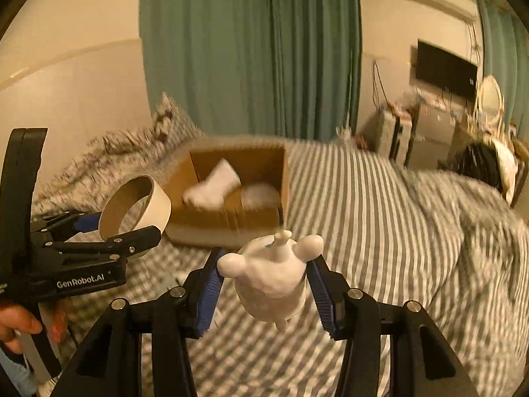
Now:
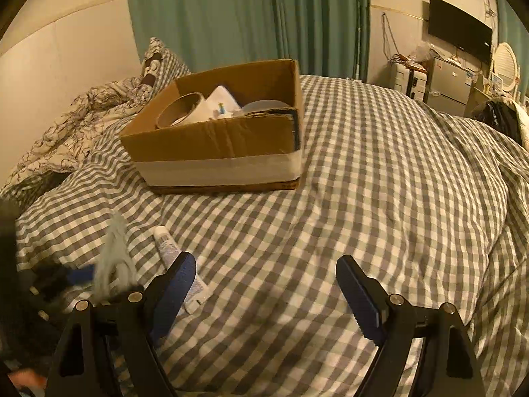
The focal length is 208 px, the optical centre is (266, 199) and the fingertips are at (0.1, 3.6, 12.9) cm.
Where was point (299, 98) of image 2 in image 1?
[285, 183]
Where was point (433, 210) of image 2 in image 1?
[381, 265]
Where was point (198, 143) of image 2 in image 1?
[215, 219]
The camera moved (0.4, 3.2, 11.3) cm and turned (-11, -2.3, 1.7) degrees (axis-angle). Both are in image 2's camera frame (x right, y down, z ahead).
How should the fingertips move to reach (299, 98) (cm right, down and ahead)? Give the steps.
Match in image 1: (285, 183)
Lens distortion: too large to triangulate
Depth ≈ 19.9 cm
Right of the camera ≈ 3.4 cm
Down from the camera ≈ -10.6 cm
Offset = (right, down, depth) - fingertips = (3.4, -10.6, 19.9) - (0.1, 3.6, 12.9) = (3.3, -14.2, 7.0) cm
Between the fingers? no
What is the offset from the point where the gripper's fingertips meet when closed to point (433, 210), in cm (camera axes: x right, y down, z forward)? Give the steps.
Match in image 1: (381, 265)
Lens distortion: too large to triangulate
Depth ≈ 19.3 cm
Right of the camera ≈ 20.3 cm
Down from the camera ≈ 1.3 cm
Offset = (right, down, depth) - fingertips = (20.3, 1.3, 19.3) - (0.1, 3.6, 12.9) = (20.2, -2.3, 6.4) cm
Between the fingers? no
